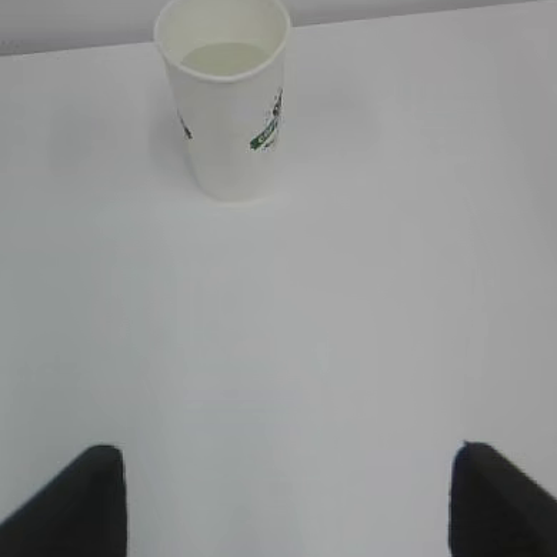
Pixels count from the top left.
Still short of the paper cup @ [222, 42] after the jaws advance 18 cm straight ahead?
Yes.
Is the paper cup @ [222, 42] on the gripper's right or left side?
Left.
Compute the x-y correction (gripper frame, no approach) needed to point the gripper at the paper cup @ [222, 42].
3.8 cm to the left, then 7.2 cm up.
